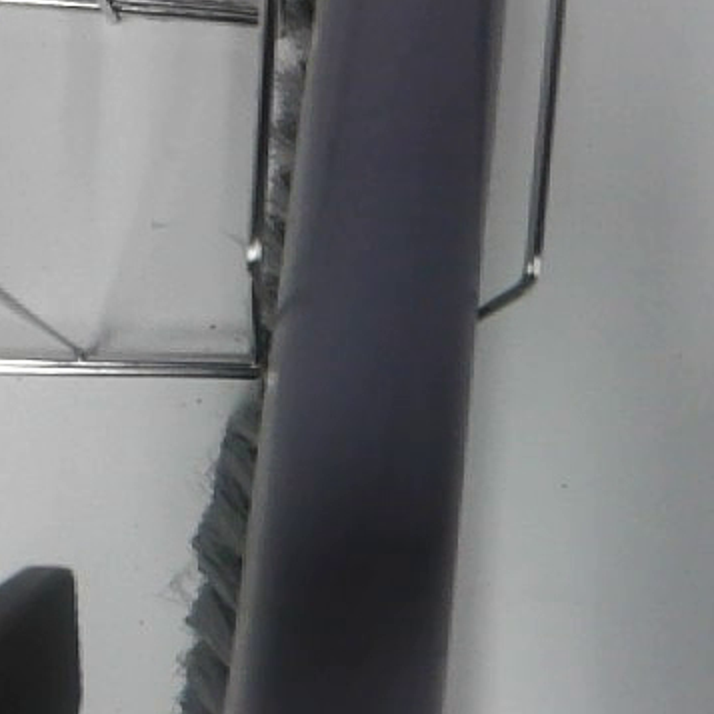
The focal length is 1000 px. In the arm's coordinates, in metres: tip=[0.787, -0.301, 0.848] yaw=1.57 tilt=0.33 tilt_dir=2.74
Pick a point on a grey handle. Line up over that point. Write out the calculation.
Grey handle: pixel (371, 331)
Spot straight below the gripper: (389, 589)
Gap right in the picture ~ -0.001 m
Gap up in the picture ~ 0.036 m
Picture right, in the arm's axes = (cos(yaw), sin(yaw)) = (cos(1.57), sin(1.57)) = (0.001, 1.000)
Picture up, in the arm's axes = (-sin(yaw), cos(yaw)) = (-1.000, 0.001)
Move = gap right * picture right + gap up * picture up = -0.001 * (0.001, 1.000) + 0.036 * (-1.000, 0.001) = (-0.036, -0.001) m
Goal = tip + move = (0.787, -0.301) + (-0.036, -0.001) = (0.751, -0.302) m
Length of the move = sqrt((-0.036)**2 + (-0.001)**2) = 0.036 m
Lined up before moving (within 0.02 m)? 0.036 >= 0.02, so no
